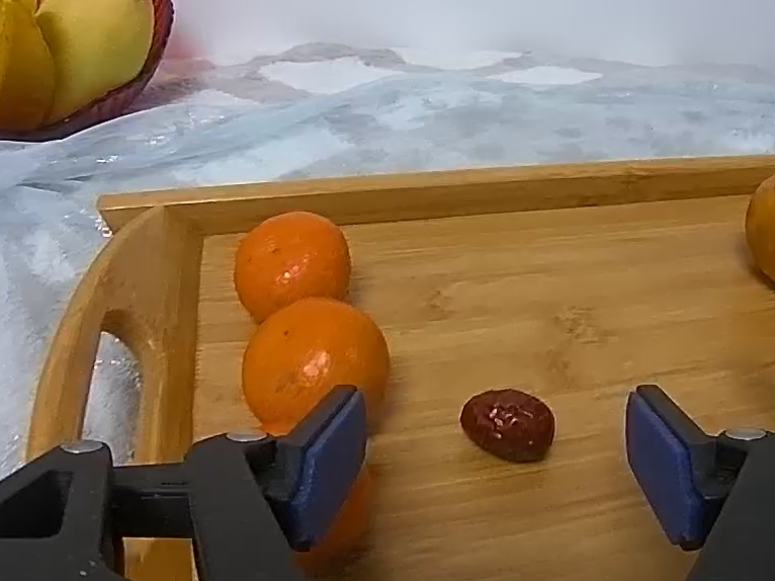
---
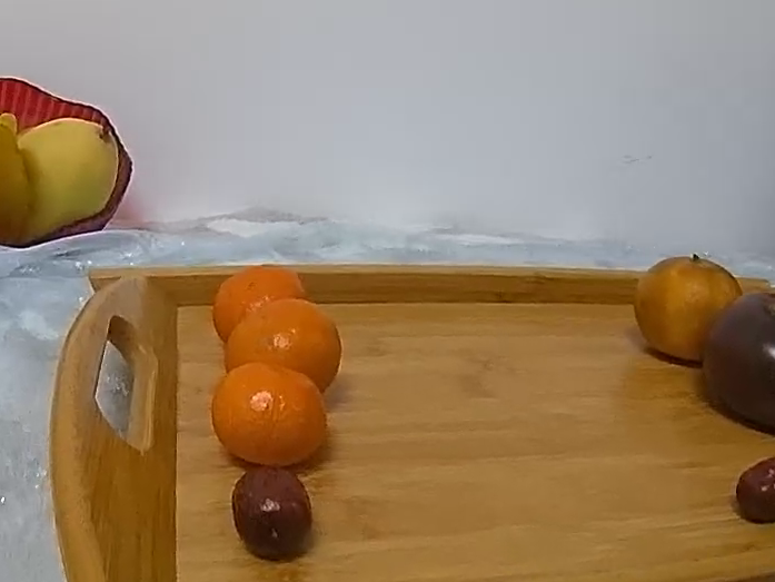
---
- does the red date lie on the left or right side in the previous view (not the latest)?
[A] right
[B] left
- A
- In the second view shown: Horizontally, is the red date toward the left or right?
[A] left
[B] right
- A
